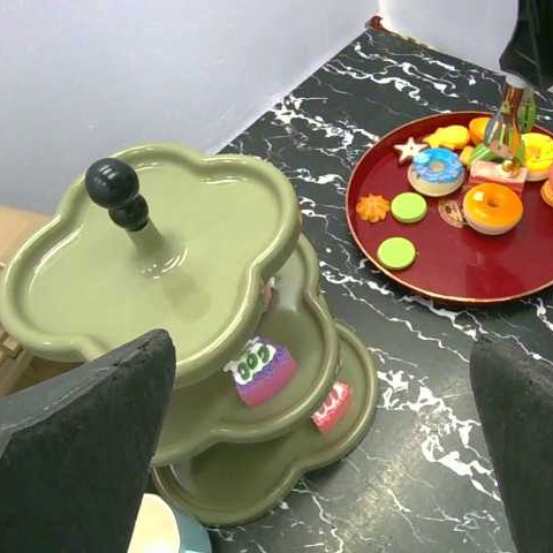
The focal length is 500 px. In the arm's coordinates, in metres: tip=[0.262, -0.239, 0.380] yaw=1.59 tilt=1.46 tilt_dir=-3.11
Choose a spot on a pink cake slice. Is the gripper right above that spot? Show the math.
Pink cake slice: pixel (264, 365)
Spot straight below the gripper: (370, 521)
Offset right in the image ≈ -0.067 m
Offset up in the image ≈ 0.084 m
Image right, in the arm's axes = (cos(yaw), sin(yaw)) = (cos(1.59), sin(1.59)) = (-0.019, 1.000)
Image up, in the arm's axes = (-sin(yaw), cos(yaw)) = (-1.000, -0.019)
Move = offset right × image right + offset up × image up = -0.067 × (-0.019, 1.000) + 0.084 × (-1.000, -0.019) = (-0.083, -0.069) m
Target = tip + move = (0.262, -0.239) + (-0.083, -0.069) = (0.179, -0.308) m
Length of the move = √((-0.083)² + (-0.069)²) = 0.108 m
Lined up (within 0.02 m)? 0.108 ≥ 0.02, so no
